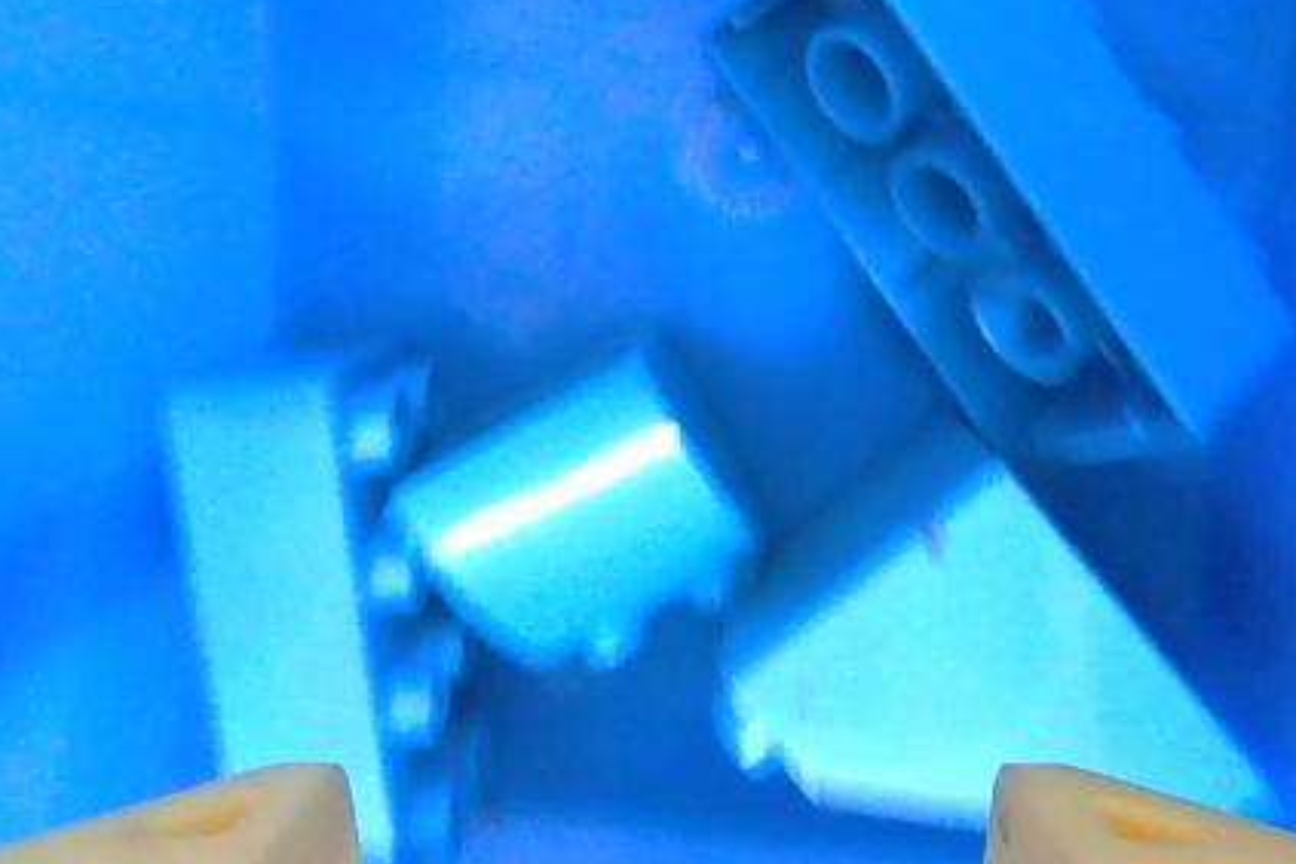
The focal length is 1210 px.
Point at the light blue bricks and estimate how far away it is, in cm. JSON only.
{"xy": [577, 516], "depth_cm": 12.9}
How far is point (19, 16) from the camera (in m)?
0.11
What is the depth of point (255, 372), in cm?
13.4
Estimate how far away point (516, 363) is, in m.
0.16
